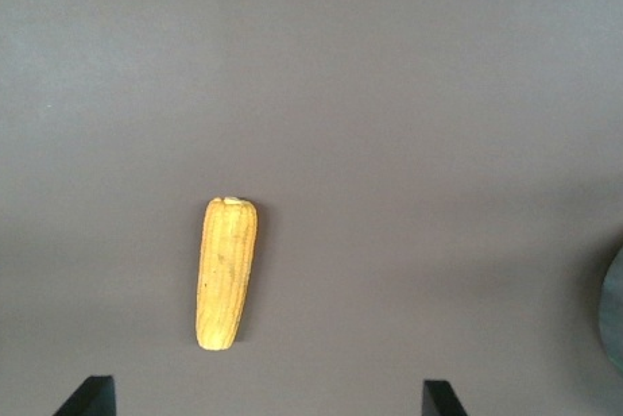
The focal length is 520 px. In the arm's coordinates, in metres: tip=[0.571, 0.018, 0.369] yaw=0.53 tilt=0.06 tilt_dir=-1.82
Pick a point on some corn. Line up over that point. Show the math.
Corn: at (225, 272)
Where the gripper would land: (308, 203)
Error right in the picture: about -0.079 m
Error up in the picture: about -0.059 m
Picture right, in the arm's axes = (cos(yaw), sin(yaw)) = (cos(0.53), sin(0.53)) = (0.863, 0.506)
Picture up, in the arm's axes = (-sin(yaw), cos(yaw)) = (-0.506, 0.863)
Move = error right * picture right + error up * picture up = -0.079 * (0.863, 0.506) + (-0.059) * (-0.506, 0.863) = (-0.038, -0.091) m
New position = tip + move = (0.571, 0.018) + (-0.038, -0.091) = (0.533, -0.073) m
Length of the move = sqrt((-0.038)^2 + (-0.091)^2) = 0.099 m
Lined up to begin with (within 0.02 m)? 0.099 >= 0.02, so no
